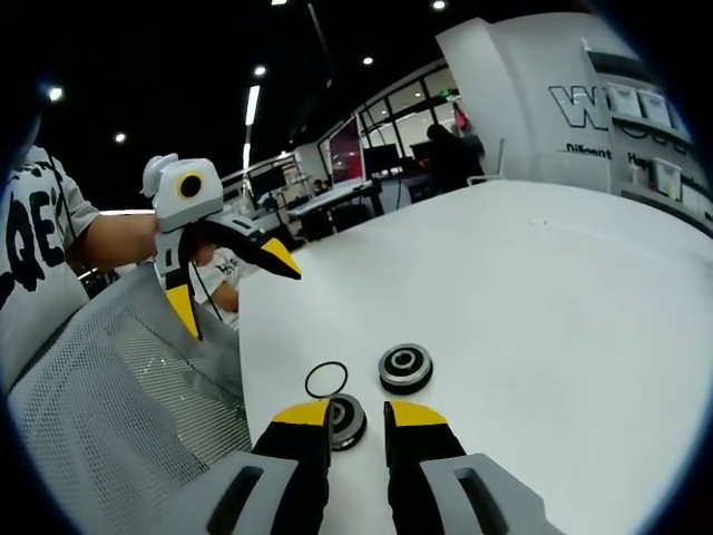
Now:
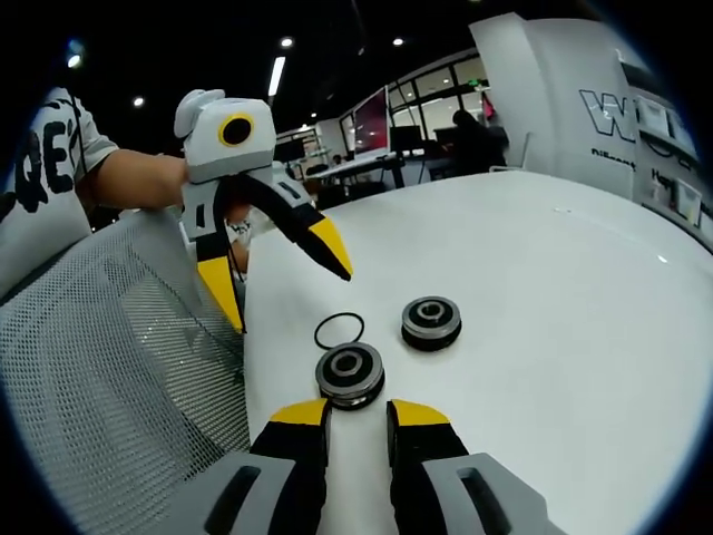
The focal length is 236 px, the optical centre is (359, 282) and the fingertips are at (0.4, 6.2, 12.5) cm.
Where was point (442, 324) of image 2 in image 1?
[415, 371]
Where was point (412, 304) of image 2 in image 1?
[387, 355]
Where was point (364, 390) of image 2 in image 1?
[349, 435]
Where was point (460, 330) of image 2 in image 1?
[433, 371]
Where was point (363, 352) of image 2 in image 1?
[346, 403]
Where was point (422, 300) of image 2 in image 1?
[395, 349]
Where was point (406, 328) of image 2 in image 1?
[383, 378]
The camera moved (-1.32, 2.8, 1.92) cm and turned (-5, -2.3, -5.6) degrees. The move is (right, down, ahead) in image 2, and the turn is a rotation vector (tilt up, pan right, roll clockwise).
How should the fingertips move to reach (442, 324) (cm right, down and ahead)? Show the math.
Same point in image 1: (415, 371)
Lens distortion: too large to triangulate
Depth by eye ≈ 14.7 cm
Right of the camera ≈ 5.5 cm
Down from the camera ≈ 2.8 cm
Offset = (right, down, depth) - fingertips = (5.5, 2.8, 14.7) - (0.4, 6.2, 12.5) = (5.1, -3.4, 2.2) cm
Between the fingers? no
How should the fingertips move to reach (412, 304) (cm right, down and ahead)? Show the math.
Same point in image 1: (387, 355)
Lens distortion: too large to triangulate
Depth by eye ≈ 17.1 cm
Right of the camera ≈ 4.0 cm
Down from the camera ≈ 1.6 cm
Offset = (right, down, depth) - fingertips = (4.0, 1.6, 17.1) - (0.4, 6.2, 12.5) = (3.6, -4.6, 4.6) cm
Between the fingers? no
